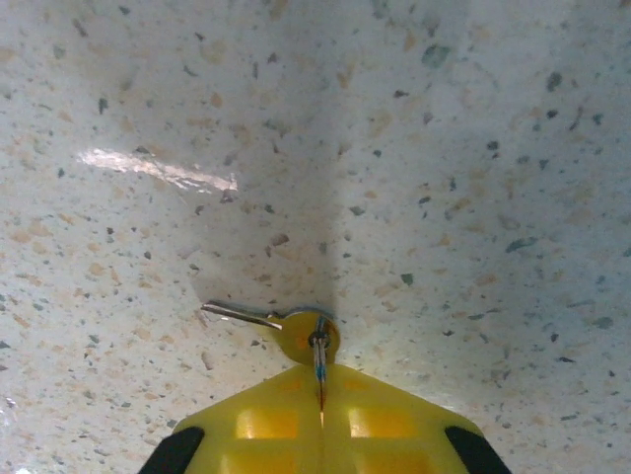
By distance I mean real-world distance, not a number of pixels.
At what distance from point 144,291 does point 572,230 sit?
0.281 feet

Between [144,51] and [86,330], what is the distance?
6.7cm

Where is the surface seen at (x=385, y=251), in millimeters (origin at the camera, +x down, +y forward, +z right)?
(2, 73, 13)

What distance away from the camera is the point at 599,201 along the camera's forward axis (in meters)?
0.065

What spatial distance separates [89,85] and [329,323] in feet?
0.204

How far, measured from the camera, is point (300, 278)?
79 millimetres

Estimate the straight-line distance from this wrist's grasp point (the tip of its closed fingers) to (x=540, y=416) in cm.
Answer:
5.4

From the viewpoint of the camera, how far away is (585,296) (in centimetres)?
7.5

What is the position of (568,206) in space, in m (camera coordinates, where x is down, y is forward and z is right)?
(-0.006, 0.066, 0.043)

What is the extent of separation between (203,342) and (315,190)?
47mm

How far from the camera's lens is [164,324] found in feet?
0.291

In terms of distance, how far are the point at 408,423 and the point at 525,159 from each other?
1.93 inches

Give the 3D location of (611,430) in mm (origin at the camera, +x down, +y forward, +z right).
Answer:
(46, 94, 72)

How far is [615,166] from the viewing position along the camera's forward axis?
62mm

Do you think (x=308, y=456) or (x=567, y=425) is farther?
(x=567, y=425)

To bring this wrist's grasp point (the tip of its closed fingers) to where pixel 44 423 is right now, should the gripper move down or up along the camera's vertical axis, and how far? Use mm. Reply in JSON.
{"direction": "down", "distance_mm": 19}

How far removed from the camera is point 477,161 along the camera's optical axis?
0.063m

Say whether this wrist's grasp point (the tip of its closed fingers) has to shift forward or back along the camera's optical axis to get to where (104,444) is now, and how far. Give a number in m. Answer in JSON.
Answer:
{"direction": "forward", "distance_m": 0.024}

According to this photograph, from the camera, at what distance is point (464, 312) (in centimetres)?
7.9

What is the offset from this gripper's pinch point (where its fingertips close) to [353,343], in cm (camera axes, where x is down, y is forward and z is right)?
(-1.2, -0.7, 0.7)

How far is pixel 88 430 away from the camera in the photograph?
0.113 metres

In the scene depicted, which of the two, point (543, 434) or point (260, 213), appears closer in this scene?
point (260, 213)

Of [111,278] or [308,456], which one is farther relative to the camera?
[111,278]

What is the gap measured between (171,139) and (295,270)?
33 mm

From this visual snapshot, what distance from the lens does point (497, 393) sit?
0.297 feet
